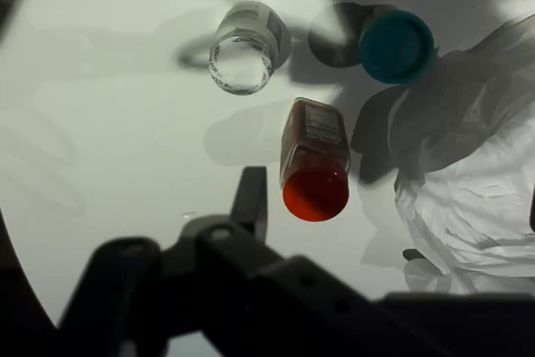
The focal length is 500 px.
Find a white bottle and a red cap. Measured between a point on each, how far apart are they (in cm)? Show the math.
White bottle: pixel (243, 50), depth ≈ 30.4 cm
Red cap: pixel (316, 176), depth ≈ 30.1 cm
Offset in the image plane ≈ 8.8 cm
Depth offset = 30.4 - 30.1 = 0.3 cm
Distance = √(offset in the image plane² + depth offset²) = √(8.8² + 0.3²) = 8.8 cm
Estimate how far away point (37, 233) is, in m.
0.475
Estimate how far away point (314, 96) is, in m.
0.415
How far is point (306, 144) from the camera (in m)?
0.324
